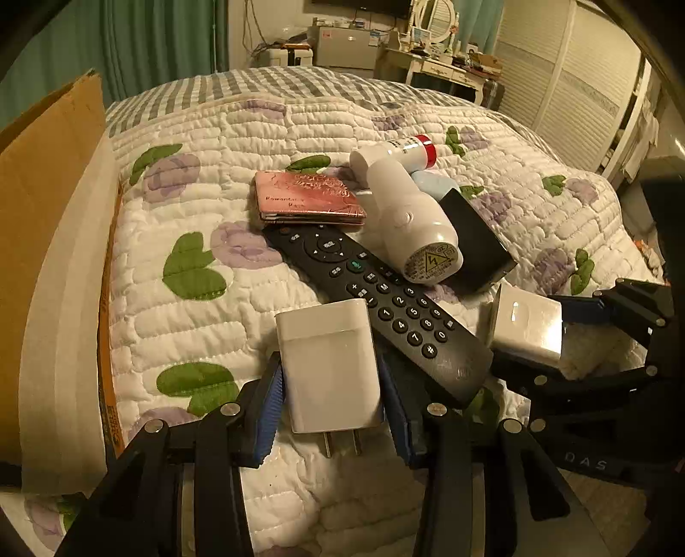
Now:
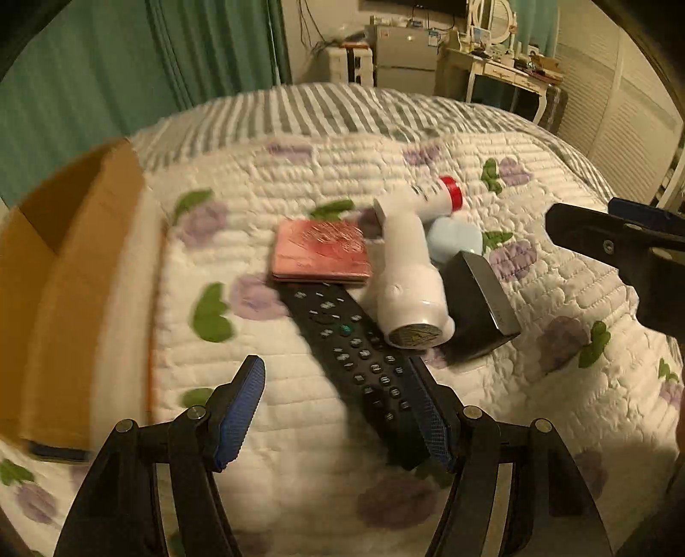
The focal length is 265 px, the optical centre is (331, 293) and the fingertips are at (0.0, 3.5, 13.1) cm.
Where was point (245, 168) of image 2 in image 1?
[217, 123]
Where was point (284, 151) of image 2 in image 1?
[259, 107]
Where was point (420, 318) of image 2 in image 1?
[438, 237]
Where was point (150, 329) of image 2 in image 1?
[105, 300]
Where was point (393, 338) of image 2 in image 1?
[409, 269]
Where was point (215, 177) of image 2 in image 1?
[183, 132]
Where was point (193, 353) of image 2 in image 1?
[168, 318]
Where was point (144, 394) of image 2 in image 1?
[102, 383]
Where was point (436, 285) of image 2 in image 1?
[441, 213]
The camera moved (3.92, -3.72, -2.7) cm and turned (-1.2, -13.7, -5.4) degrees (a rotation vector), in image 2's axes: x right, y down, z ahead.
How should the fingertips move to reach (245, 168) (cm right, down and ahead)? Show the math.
Same point in image 1: (217, 123)
Lens distortion: too large to triangulate
Depth by eye ≈ 20.8 cm
Right of the camera ≈ -7.6 cm
Down from the camera ≈ -11.1 cm
From the fingertips = (right, down, depth) - fingertips = (-7.6, -11.1, 20.8) - (0.0, 3.5, 13.1) = (-7.6, -14.6, 7.7) cm
Between the fingers? no
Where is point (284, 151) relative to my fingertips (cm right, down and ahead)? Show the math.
Same point in image 1: (259, 107)
Lens distortion: too large to triangulate
Depth by eye ≈ 20.8 cm
Right of the camera ≈ -4.2 cm
Down from the camera ≈ -12.7 cm
From the fingertips = (right, down, depth) - fingertips = (-4.2, -12.7, 20.8) - (0.0, 3.5, 13.1) = (-4.2, -16.2, 7.7) cm
Between the fingers? no
